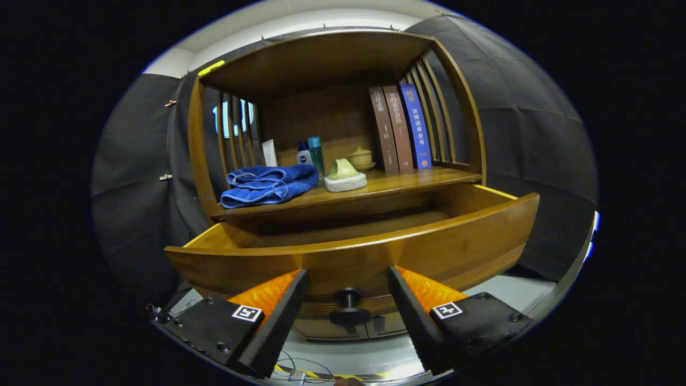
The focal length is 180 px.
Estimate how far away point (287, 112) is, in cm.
52.4
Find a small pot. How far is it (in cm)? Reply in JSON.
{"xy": [358, 157], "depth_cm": 48.0}
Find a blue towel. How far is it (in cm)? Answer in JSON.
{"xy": [265, 184], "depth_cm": 30.9}
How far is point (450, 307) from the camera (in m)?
0.061
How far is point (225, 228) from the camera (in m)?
0.291
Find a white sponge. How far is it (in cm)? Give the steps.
Pixel: (353, 183)
Endpoints: (324, 184), (366, 180)
Size in the image = sqrt((366 - 324)**2 + (184 - 180)**2) = 42 px
Actual size ~ 7.3 cm
Distance = focal length * actual size / size in the image = 180 * 7.3 / 42 = 31.3 cm
